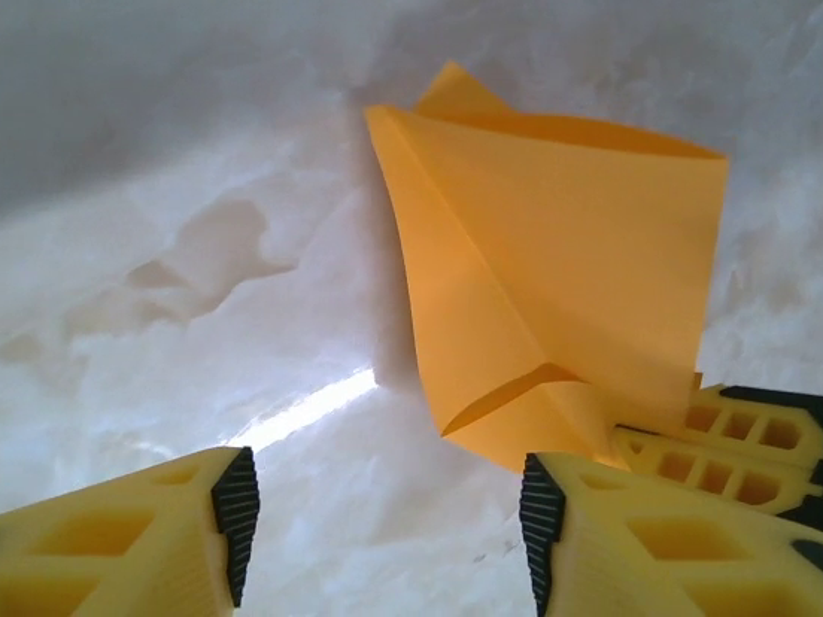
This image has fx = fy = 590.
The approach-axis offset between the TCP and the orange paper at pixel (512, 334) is 10 centimetres.
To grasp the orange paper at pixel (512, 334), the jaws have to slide right.
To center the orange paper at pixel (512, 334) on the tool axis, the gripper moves 4 centimetres right and 3 centimetres down.
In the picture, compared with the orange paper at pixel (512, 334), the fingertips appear lower.
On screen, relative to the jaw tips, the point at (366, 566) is lower.
